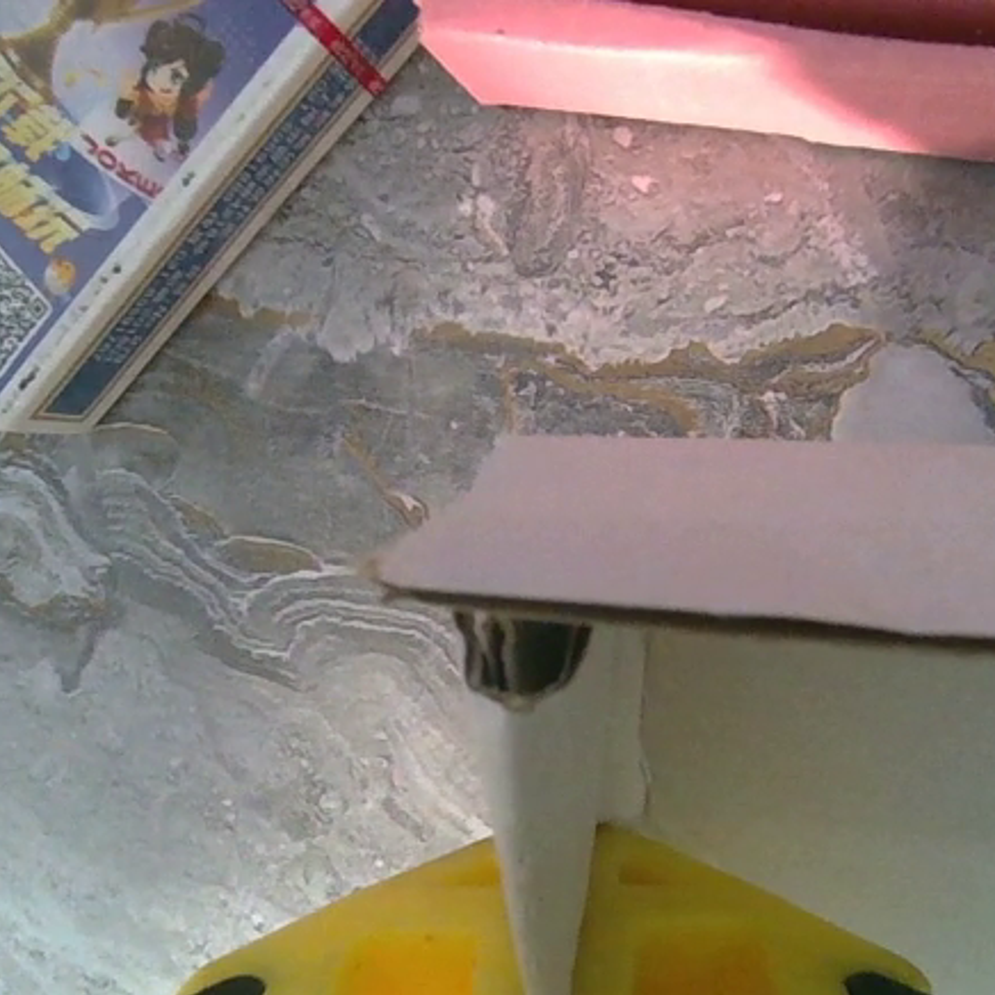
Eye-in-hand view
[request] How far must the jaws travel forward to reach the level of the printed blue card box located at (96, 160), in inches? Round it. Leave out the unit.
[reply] 2
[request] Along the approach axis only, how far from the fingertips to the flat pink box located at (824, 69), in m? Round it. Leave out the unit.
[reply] 0.03
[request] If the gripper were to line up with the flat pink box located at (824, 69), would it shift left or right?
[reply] right
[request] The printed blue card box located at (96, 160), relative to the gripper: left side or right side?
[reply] left
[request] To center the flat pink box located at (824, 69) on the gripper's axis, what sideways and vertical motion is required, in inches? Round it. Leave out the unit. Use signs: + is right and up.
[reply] (1, 3)
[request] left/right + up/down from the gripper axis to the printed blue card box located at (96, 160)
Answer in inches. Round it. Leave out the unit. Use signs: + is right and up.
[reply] (-2, 3)
